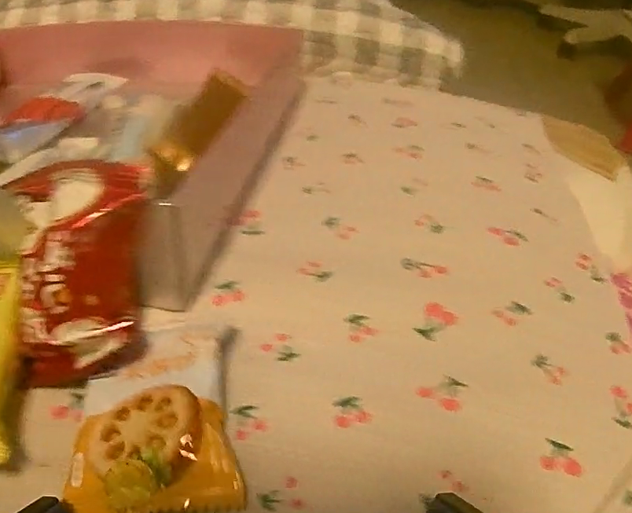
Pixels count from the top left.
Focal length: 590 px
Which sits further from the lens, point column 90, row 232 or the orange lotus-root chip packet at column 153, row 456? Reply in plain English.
Checking the orange lotus-root chip packet at column 153, row 456 against point column 90, row 232, the farther from the camera turns out to be point column 90, row 232.

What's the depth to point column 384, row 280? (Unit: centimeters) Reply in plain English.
Along the camera's viewing axis, point column 384, row 280 is 22.6 cm out.

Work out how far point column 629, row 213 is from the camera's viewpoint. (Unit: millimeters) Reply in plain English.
From the lens, point column 629, row 213 is about 285 mm away.

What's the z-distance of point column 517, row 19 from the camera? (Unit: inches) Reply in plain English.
From the viewpoint of this photo, point column 517, row 19 is 71.2 in away.

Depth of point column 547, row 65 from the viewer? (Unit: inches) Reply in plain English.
Along the camera's viewing axis, point column 547, row 65 is 57.4 in out.

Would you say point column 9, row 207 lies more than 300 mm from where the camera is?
no

